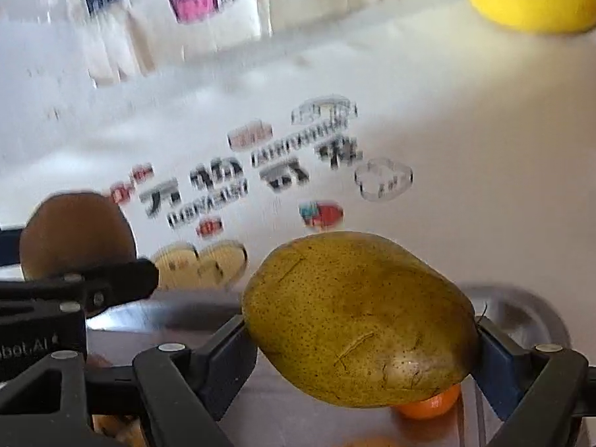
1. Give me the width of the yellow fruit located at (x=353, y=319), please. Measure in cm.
I'd put it at 5.8 cm.
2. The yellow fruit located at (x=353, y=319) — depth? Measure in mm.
Around 115 mm.
